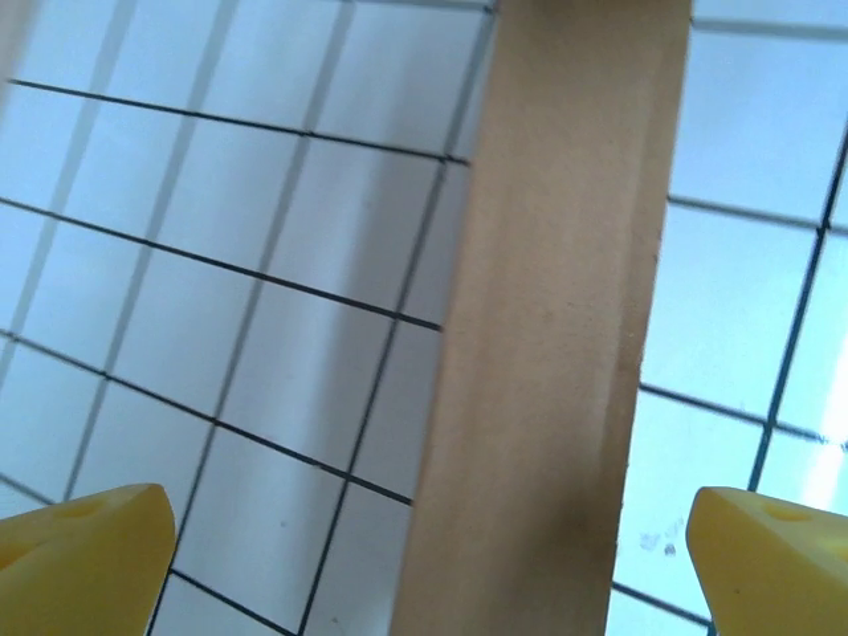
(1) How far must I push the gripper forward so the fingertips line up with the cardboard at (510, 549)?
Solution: Approximately 24 millimetres.
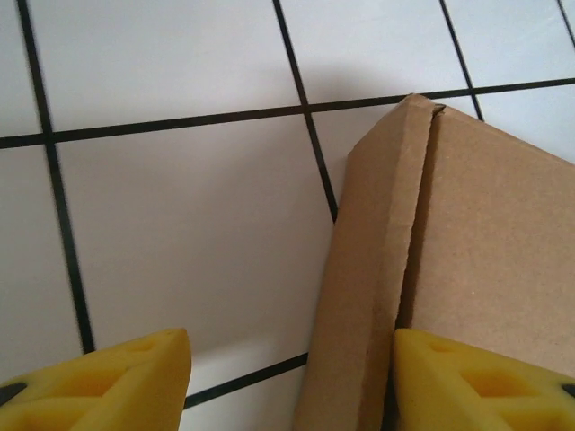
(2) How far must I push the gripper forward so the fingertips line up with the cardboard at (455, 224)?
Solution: Approximately 29 millimetres.
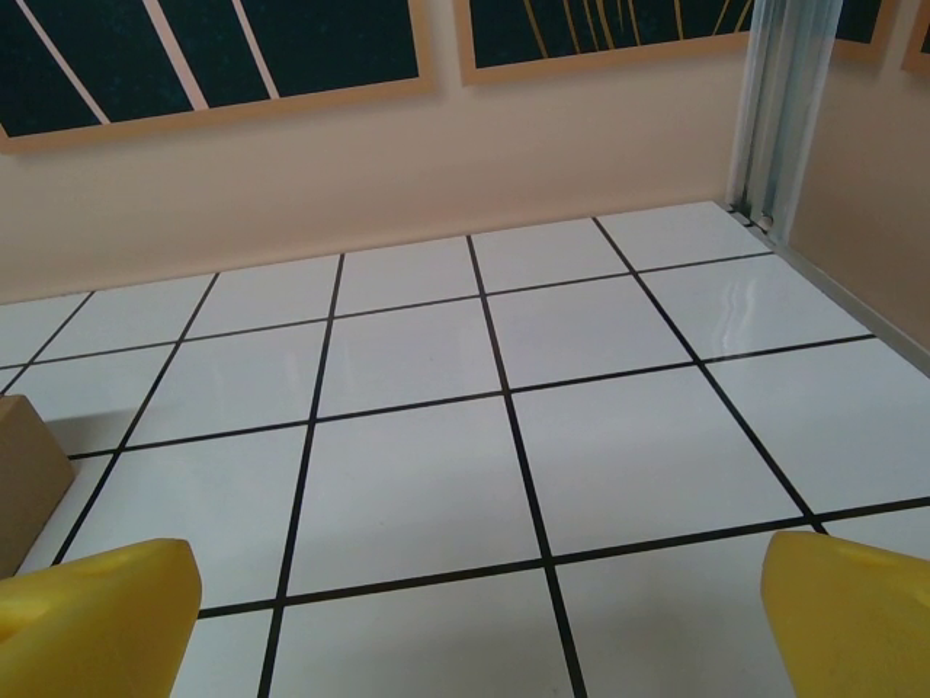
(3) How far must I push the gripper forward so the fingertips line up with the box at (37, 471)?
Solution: Approximately 136 millimetres.
